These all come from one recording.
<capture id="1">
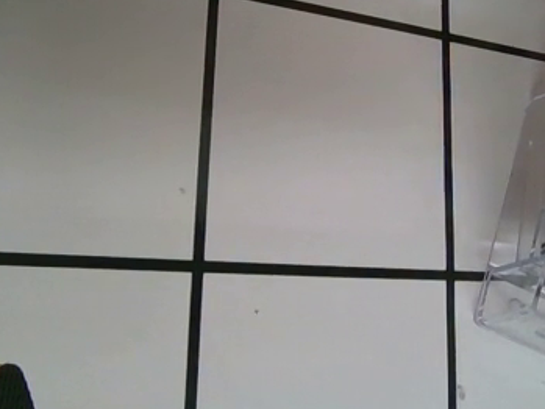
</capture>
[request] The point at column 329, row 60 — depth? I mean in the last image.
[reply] Approx. 23.3 cm.
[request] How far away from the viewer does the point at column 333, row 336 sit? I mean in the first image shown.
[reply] Approx. 22.1 cm.
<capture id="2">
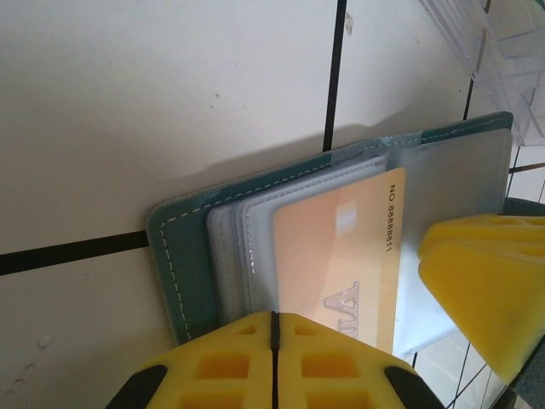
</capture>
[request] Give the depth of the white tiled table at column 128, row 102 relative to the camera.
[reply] Approx. 6.6 cm.
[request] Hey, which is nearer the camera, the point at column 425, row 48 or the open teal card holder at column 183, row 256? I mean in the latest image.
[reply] The open teal card holder at column 183, row 256.
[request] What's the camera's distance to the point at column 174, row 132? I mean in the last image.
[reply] Approx. 7.3 cm.
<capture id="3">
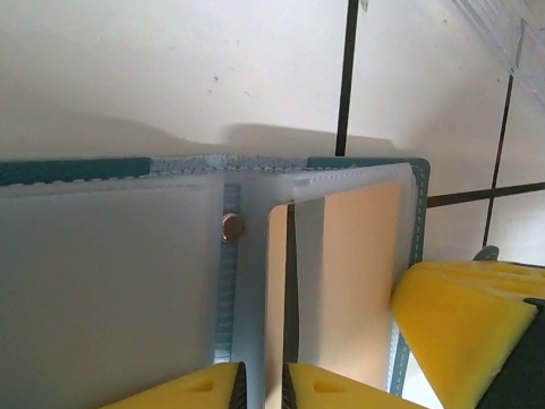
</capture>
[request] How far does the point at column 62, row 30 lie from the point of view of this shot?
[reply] Approx. 7.0 cm.
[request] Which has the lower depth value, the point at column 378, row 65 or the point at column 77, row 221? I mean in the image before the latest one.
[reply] The point at column 77, row 221.
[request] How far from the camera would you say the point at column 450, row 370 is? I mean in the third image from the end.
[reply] Approx. 23.5 cm.
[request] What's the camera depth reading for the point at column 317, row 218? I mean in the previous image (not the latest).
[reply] Approx. 9.5 cm.
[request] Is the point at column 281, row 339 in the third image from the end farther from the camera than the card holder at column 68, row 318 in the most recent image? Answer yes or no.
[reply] Yes.
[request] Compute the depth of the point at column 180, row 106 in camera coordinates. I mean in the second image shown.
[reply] Approx. 7.3 cm.
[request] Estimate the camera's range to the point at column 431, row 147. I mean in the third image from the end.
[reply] Approx. 24.4 cm.
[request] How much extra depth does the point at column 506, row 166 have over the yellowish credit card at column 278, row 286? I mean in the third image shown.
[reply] Approx. 10.0 cm.
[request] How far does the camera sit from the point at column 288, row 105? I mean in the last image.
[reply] Approx. 10.5 cm.
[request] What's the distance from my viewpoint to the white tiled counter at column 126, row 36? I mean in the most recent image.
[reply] Approx. 7.7 cm.
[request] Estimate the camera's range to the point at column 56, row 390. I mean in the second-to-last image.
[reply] Approx. 7.1 cm.
